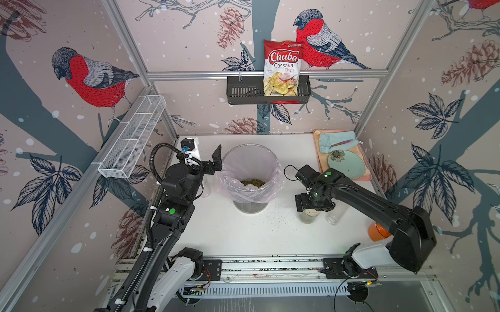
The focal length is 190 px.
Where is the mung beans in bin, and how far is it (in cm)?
(256, 182), 99.0 cm
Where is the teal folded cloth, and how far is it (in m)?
(330, 142), 1.187 m
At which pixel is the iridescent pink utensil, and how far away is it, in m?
(334, 145), 1.167 m
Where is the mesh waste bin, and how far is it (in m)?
(249, 207), 0.847 m
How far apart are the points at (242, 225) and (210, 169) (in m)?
0.396
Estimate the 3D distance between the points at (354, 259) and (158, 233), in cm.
61.5
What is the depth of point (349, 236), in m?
0.831
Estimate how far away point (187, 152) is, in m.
0.546
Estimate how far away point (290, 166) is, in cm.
71.2
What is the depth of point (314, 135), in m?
1.230
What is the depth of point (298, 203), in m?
0.748
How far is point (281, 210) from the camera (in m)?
0.913
